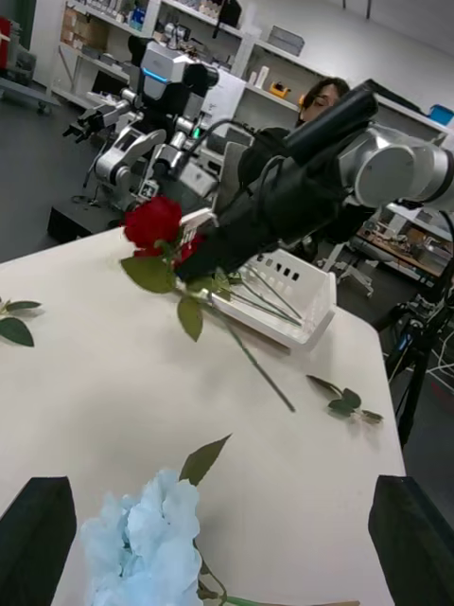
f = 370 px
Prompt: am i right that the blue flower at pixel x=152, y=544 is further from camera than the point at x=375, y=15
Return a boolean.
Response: false

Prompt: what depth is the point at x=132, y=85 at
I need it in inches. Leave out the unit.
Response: 85.7

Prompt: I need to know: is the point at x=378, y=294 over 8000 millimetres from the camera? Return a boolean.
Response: false

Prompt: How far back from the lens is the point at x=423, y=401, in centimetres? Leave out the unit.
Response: 260.7

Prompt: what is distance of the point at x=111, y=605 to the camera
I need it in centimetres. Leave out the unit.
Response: 20.3

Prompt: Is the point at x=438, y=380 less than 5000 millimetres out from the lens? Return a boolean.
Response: true

